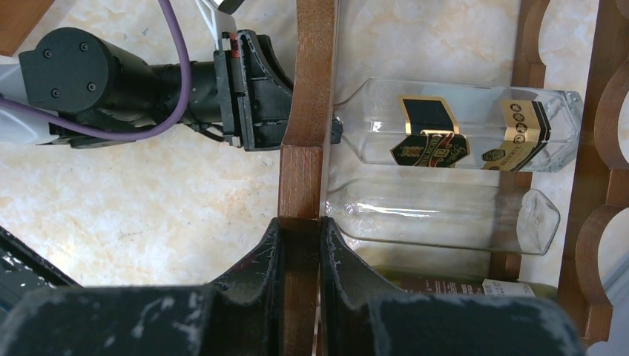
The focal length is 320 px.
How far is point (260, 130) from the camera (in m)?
0.28
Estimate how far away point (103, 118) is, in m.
0.26
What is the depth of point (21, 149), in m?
0.40
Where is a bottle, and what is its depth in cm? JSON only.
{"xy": [420, 124], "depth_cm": 27.2}
